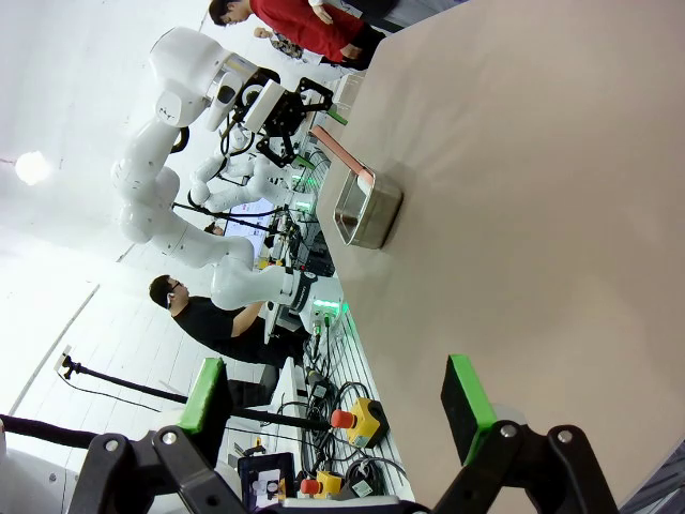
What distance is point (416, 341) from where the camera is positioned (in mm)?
448

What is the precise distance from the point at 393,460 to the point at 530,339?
0.484 meters

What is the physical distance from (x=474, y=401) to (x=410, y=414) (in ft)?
1.093

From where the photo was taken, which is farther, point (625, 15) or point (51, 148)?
point (51, 148)

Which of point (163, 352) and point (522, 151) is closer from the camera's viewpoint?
point (522, 151)

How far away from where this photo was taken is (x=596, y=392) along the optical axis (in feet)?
0.683

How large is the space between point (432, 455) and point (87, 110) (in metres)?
5.150

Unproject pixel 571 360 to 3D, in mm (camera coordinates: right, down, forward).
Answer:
(162, 69, 239)

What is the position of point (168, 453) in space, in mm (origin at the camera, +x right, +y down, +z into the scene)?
(-45, 48, 83)

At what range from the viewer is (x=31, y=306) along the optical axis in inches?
117.82

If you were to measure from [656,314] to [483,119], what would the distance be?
1.075 feet

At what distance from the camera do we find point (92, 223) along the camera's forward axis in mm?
4229

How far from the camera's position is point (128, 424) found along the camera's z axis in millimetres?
2634

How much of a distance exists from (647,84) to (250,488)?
1268 millimetres

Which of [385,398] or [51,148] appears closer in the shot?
[385,398]

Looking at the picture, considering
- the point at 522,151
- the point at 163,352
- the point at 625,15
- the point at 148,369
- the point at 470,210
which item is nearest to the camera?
the point at 625,15

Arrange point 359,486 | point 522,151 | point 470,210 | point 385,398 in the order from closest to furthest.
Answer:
point 522,151
point 470,210
point 385,398
point 359,486

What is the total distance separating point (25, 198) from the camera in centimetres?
374.7

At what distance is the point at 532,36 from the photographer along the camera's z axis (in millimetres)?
359

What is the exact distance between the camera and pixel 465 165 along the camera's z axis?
0.450 metres

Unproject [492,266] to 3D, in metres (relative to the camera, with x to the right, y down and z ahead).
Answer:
(0.144, 0.002, 0.356)

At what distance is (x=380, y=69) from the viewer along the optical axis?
975 millimetres

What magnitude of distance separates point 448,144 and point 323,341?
89.0cm
